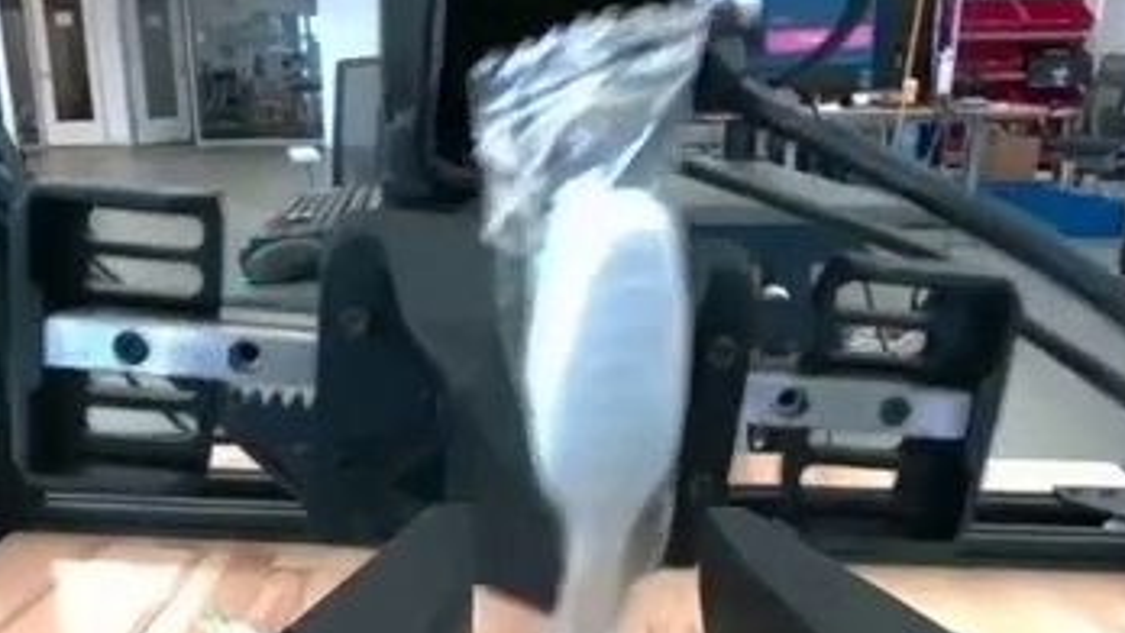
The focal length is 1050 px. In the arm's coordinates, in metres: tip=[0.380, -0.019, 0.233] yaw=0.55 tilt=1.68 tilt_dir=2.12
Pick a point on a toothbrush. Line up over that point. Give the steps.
Toothbrush: at (606, 334)
Spot straight below the gripper: below the picture
Error right in the picture: about 0.001 m
Error up in the picture: about 0.010 m
Picture right, in the arm's axes = (cos(yaw), sin(yaw)) = (cos(0.55), sin(0.55)) = (0.853, 0.523)
Picture up, in the arm's axes = (-sin(yaw), cos(yaw)) = (-0.523, 0.853)
Move = error right * picture right + error up * picture up = 0.001 * (0.853, 0.523) + 0.010 * (-0.523, 0.853) = (-0.004, 0.009) m
Goal = tip + move = (0.380, -0.019) + (-0.004, 0.009) = (0.376, -0.010) m
Distance to move = sqrt((-0.004)^2 + 0.009^2) = 0.010 m
Lined up before moving (within 0.02 m)? 0.010 < 0.02, so yes
